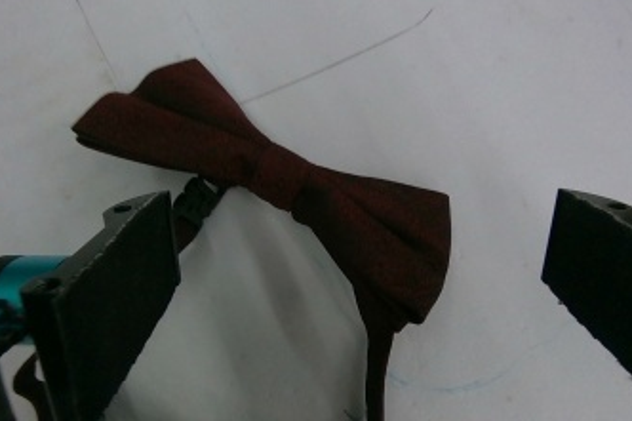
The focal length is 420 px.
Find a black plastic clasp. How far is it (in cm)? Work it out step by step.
Pixel: (197, 200)
Endpoints: (185, 218), (207, 185)
Apparent size = sqrt((207 - 185)^2 + (218 - 185)^2) = 40 px
Real size ≈ 1.4 cm
Depth = focal length * real size / apparent size = 420 * 1.4 / 40 = 14.7 cm
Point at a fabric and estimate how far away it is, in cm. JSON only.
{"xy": [174, 126], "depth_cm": 13.3}
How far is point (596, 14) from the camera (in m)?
0.19
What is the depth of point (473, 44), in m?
0.18
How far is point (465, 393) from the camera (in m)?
0.14
